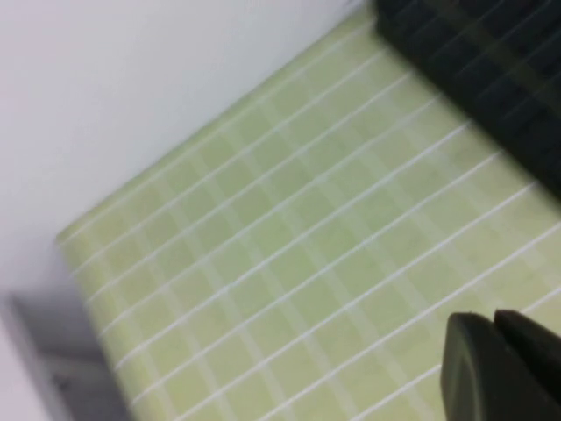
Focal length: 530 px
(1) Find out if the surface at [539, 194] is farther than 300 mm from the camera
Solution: Yes.
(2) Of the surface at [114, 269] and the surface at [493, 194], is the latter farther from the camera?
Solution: No.
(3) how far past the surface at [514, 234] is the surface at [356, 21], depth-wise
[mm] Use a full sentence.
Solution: The depth offset of the surface at [356, 21] relative to the surface at [514, 234] is 130 mm.
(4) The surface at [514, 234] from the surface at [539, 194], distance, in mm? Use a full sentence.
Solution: The vector from the surface at [514, 234] to the surface at [539, 194] has a length of 40 mm.
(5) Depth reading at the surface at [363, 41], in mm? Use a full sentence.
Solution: The z-distance from the camera to the surface at [363, 41] is 548 mm.
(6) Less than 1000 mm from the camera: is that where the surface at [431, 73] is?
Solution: Yes.
